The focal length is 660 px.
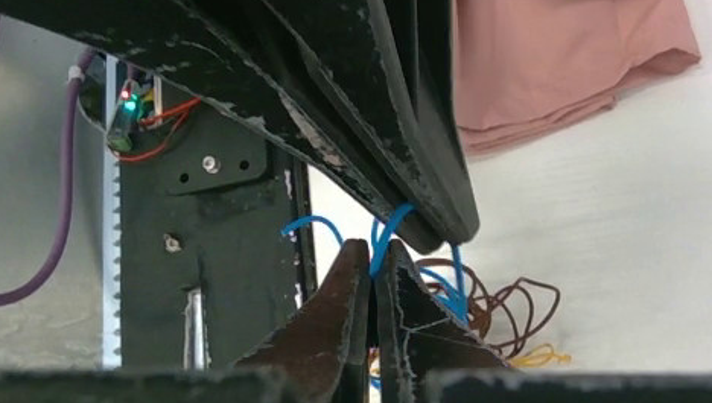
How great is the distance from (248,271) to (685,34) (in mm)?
272

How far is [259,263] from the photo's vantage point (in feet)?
1.267

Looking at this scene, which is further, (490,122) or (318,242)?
(318,242)

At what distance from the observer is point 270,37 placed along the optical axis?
0.104 metres

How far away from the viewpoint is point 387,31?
0.105m

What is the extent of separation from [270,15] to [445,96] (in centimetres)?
5.8

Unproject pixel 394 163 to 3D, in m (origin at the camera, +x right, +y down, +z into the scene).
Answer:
(0.008, -0.007, 0.125)

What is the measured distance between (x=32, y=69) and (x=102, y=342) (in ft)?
0.683

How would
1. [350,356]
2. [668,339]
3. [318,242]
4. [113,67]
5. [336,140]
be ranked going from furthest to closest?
[113,67] > [318,242] > [668,339] > [336,140] > [350,356]

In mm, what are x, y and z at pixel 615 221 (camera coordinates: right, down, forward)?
(136, 10, 339)

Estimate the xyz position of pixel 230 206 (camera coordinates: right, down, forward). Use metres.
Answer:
(-0.075, 0.002, 0.398)

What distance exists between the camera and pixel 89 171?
0.436m

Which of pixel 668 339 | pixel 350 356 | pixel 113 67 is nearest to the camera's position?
pixel 350 356

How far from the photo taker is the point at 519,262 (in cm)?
34.7

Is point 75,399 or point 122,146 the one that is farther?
point 122,146

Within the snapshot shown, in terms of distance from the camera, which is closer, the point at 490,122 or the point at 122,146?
the point at 490,122

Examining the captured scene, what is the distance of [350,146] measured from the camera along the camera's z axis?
0.122 metres

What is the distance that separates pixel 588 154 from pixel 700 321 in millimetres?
101

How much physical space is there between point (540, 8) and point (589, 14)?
27 mm

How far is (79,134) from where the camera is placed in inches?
17.56

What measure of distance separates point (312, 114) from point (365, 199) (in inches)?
1.01

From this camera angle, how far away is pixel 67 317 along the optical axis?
1.352 feet

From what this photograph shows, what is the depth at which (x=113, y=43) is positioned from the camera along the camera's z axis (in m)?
0.098
